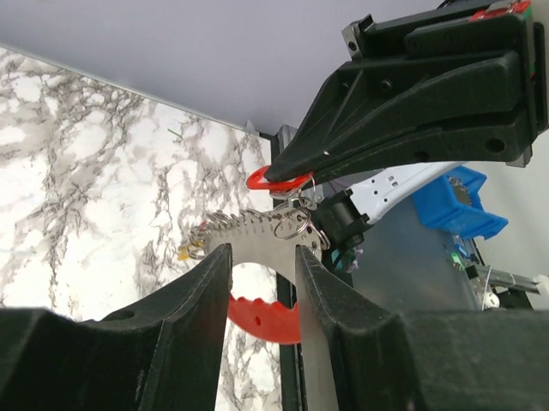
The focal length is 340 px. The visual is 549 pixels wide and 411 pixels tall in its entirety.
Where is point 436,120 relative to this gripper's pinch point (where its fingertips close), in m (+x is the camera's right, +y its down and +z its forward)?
(0.079, -0.060, 0.003)

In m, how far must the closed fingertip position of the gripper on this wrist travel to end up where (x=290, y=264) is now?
0.05

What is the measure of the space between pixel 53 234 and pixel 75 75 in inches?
12.21

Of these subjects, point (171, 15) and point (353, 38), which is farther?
point (171, 15)

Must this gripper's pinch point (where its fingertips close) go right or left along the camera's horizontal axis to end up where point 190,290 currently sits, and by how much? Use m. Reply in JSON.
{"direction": "left", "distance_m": 0.017}

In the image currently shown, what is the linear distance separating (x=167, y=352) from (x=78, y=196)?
0.49 m

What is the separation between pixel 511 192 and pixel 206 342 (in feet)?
8.43

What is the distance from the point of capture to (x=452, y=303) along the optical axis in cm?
75.2

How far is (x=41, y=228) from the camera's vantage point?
1.416 ft

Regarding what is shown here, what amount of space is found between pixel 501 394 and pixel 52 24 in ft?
2.42

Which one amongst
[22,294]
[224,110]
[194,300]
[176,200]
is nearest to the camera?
[194,300]

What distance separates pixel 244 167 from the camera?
665 mm

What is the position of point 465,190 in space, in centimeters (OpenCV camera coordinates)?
(51.5, -5.2, 91.0)

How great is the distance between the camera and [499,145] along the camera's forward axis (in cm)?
14.9

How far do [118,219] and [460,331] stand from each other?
51.8 cm

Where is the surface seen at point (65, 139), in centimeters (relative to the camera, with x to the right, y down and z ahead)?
(-32.5, -10.9, 51.2)

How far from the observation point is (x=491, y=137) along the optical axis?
0.15m

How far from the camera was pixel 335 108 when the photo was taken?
201mm

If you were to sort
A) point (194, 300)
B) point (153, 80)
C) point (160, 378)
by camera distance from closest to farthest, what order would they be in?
1. point (160, 378)
2. point (194, 300)
3. point (153, 80)

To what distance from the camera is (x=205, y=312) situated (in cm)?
9.2

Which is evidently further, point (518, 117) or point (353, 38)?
point (353, 38)

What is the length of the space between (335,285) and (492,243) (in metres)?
2.55

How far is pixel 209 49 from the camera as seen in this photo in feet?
2.01

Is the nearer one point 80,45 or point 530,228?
point 80,45

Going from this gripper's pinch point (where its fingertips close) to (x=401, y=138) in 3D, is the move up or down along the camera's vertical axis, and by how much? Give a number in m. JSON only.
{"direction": "up", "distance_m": 0.054}

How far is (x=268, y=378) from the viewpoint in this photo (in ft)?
1.55

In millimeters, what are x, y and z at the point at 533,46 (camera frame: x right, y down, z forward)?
(103, -65, 133)
